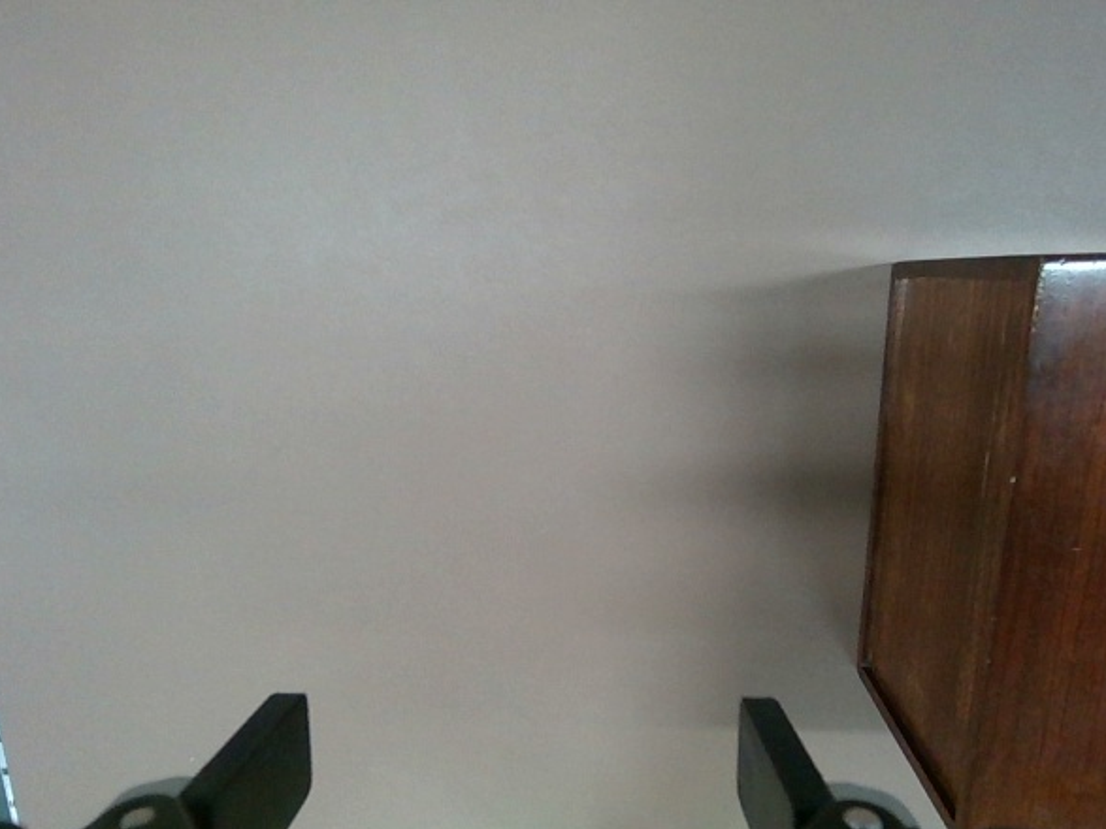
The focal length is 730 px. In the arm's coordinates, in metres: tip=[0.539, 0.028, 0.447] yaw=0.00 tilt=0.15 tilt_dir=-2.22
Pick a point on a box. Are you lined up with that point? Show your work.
Box: at (1016, 547)
Spot straight below the gripper: (605, 423)
Error right in the picture ≈ 0.229 m
Error up in the picture ≈ -0.034 m
Picture right, in the arm's axes = (cos(yaw), sin(yaw)) = (cos(0.00), sin(0.00)) = (1.000, 0.000)
Picture up, in the arm's axes = (-sin(yaw), cos(yaw)) = (0.000, 1.000)
Move = error right × picture right + error up × picture up = 0.229 × (1.000, 0.000) + (-0.034) × (0.000, 1.000) = (0.229, -0.034) m
New position = tip + move = (0.539, 0.028) + (0.229, -0.034) = (0.768, -0.006) m
Distance to move = √(0.229² + (-0.034)²) = 0.232 m
Lined up (within 0.02 m)? 0.232 ≥ 0.02, so no
